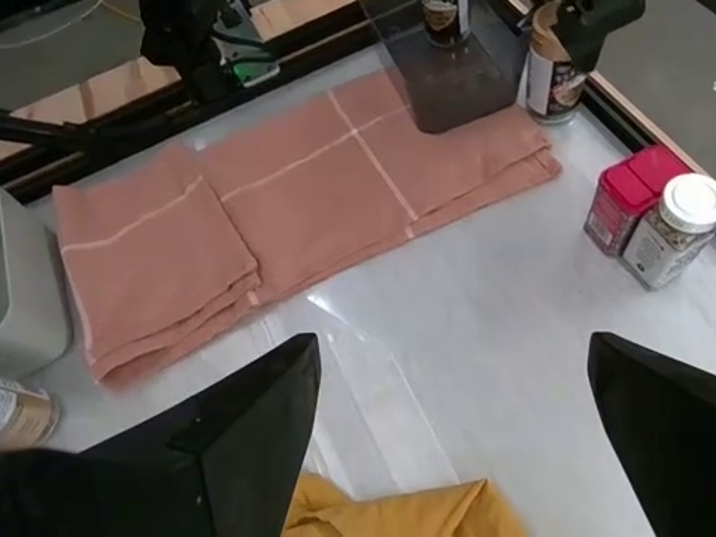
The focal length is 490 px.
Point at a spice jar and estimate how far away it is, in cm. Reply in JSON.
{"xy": [677, 225], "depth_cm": 35.7}
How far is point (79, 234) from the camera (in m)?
0.52
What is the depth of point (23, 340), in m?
0.43
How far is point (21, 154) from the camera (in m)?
0.60
